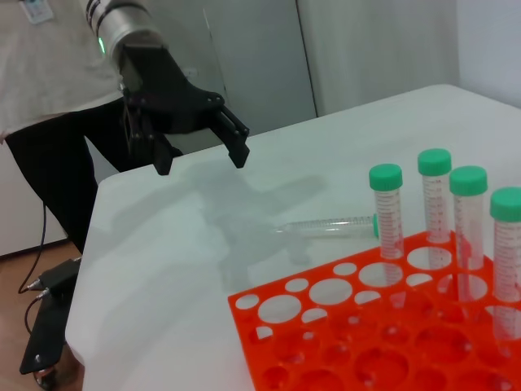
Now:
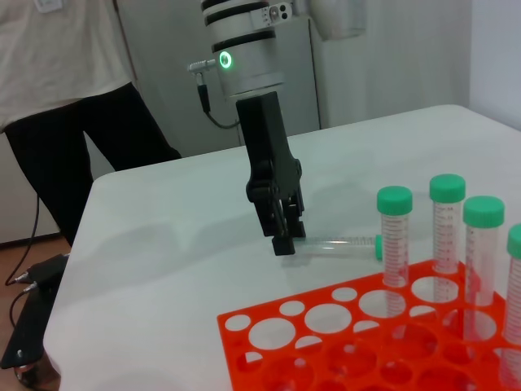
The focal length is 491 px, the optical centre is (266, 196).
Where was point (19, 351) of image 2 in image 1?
[37, 356]
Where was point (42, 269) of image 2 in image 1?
[53, 275]
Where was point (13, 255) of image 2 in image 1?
[23, 264]
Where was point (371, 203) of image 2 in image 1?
[364, 182]
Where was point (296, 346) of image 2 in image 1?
[303, 318]
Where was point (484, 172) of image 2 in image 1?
[476, 147]
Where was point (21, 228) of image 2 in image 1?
[28, 237]
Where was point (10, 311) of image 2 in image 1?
[25, 318]
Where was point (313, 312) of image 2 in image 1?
[316, 287]
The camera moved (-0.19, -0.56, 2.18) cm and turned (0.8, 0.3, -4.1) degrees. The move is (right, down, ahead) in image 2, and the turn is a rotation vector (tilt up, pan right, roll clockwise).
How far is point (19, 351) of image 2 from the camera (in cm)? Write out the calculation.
In image 1: (37, 356)
Lens distortion: small
Without the rotation = (37, 356) rotated by (-0.8, -0.3, 4.1) degrees = (22, 347)
Parallax in y = 347 - 351 = -4 px, too small to triangulate
Estimated depth ≈ 156.9 cm
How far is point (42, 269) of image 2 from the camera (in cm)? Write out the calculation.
In image 1: (53, 275)
Lens distortion: small
Without the rotation = (53, 275) rotated by (-0.8, -0.3, 4.1) degrees = (44, 267)
Parallax in x = 44 - 42 = 2 px, too small to triangulate
Estimated depth ≈ 194.6 cm
